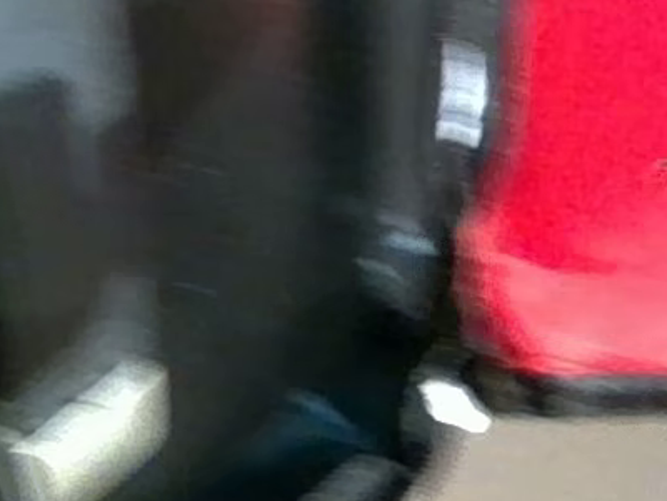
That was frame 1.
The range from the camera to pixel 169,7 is 18 cm.
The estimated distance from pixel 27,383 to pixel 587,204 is 13 cm.
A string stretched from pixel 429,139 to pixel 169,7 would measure 8 cm.
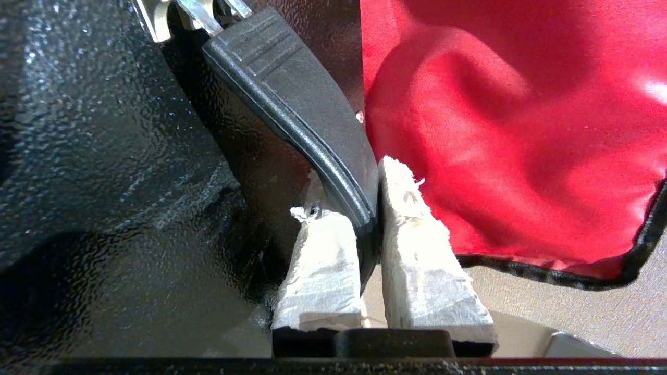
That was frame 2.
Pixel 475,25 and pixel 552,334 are 35 cm apart.
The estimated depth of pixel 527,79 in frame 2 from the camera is 18 cm.
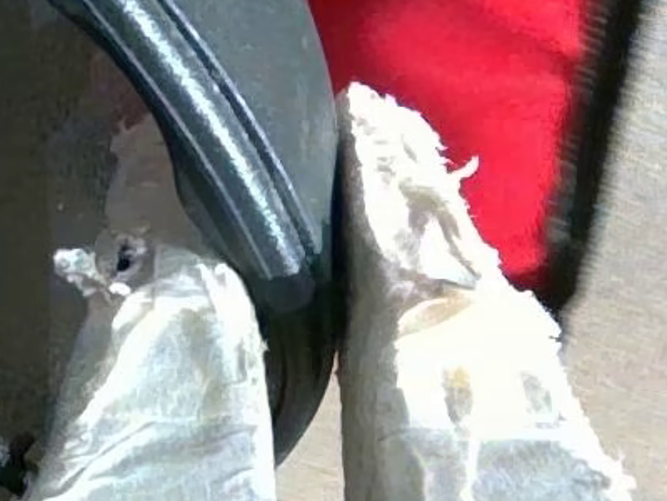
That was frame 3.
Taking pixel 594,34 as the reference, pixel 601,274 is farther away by 5 cm.
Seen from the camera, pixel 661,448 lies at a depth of 32 cm.
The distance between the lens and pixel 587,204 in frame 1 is 25 cm.
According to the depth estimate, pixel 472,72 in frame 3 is 24 cm from the camera.
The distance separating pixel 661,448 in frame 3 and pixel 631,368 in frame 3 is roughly 3 cm.
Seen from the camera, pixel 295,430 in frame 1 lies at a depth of 26 cm.
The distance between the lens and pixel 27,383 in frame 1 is 19 cm.
